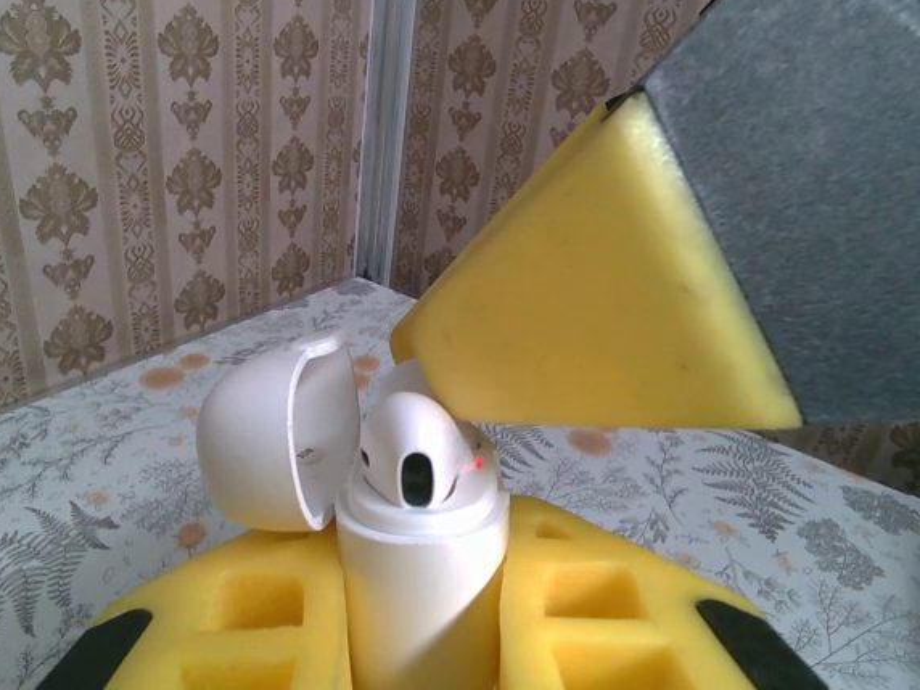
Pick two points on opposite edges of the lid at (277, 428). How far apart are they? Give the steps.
Real span ~ 2.0 cm
Edge pixels: (269, 351), (289, 532)
Span in the image = sqrt((289 - 269)**2 + (532 - 351)**2) = 182 px
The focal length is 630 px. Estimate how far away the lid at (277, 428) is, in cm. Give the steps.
Distance from the camera = focal length * real span / span in the image = 630 * 2.0 / 182 = 6.9 cm
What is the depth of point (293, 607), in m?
0.068
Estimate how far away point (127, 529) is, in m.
0.432
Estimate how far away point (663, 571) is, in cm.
6.6
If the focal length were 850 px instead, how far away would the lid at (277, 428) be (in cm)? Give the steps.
Distance from the camera = focal length * real span / span in the image = 850 * 2.0 / 182 = 9.3 cm
